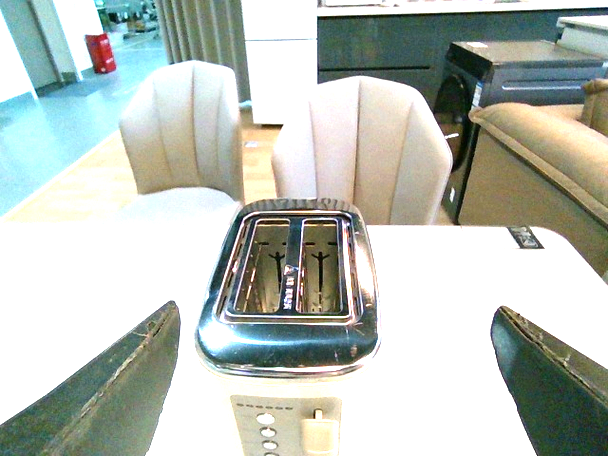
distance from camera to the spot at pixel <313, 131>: 1.077 meters
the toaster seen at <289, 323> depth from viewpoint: 0.296 meters
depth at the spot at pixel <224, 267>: 0.360 meters
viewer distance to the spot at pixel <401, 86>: 1.072 meters
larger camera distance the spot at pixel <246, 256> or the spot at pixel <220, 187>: the spot at pixel <220, 187>
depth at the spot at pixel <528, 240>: 0.708 meters
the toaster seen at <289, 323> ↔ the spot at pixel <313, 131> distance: 0.861 meters
